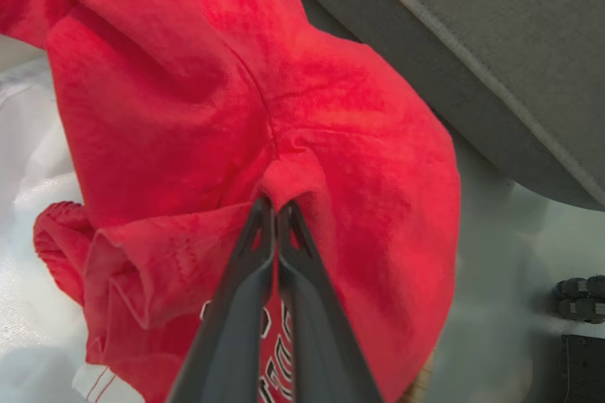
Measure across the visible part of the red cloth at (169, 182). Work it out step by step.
True size ≈ 16.9 cm
Edge pixels: (35, 244), (399, 76)
Size in the image = √((399 - 35)² + (244 - 76)²) = 401 px
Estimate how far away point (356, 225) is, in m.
0.12
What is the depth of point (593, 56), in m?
0.19
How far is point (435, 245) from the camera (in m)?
0.12
